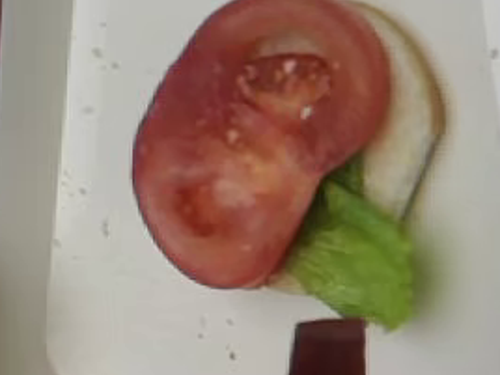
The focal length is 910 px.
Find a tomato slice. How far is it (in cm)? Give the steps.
Location: (275, 90)
Edge pixels: (163, 250), (342, 4)
Span in the image = sqrt((342 - 163)^2 + (250 - 4)^2) = 304 px
Physical span: about 9.0 cm
Distance = focal length * physical span / span in the image = 910 * 9.0 / 304 = 26.9 cm
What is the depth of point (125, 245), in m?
0.33
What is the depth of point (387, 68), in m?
0.25
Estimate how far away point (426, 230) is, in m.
0.27
